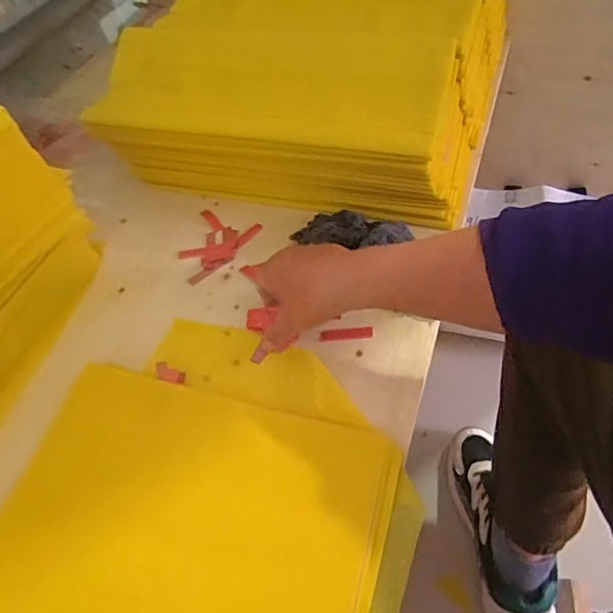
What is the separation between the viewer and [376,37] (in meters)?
0.509

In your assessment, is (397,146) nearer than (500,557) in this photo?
Yes

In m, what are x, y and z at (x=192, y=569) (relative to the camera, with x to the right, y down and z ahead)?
(-0.072, 0.170, 0.404)

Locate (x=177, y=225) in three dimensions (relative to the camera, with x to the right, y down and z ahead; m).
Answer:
(-0.141, -0.098, 0.618)

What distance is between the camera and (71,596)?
408mm

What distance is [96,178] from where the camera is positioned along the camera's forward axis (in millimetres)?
641

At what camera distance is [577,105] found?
78.8 cm

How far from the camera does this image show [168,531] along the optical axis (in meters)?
0.417

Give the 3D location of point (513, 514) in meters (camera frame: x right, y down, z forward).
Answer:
(0.239, 0.229, 0.630)

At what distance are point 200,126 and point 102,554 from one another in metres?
0.359

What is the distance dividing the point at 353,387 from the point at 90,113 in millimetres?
382

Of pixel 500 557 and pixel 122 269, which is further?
pixel 500 557

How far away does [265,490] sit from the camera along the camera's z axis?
16.50 inches

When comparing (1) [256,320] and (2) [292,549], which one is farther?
(1) [256,320]

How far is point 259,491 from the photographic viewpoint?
42.0 cm

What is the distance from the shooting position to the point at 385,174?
0.493 m

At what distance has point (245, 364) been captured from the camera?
0.495 m

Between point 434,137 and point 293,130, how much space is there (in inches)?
5.10

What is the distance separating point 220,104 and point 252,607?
16.39 inches

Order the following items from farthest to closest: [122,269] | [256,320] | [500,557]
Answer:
[500,557], [122,269], [256,320]

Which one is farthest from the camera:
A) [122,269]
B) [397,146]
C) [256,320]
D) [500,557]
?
[500,557]

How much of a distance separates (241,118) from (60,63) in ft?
1.944

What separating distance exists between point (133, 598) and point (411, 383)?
0.793 ft
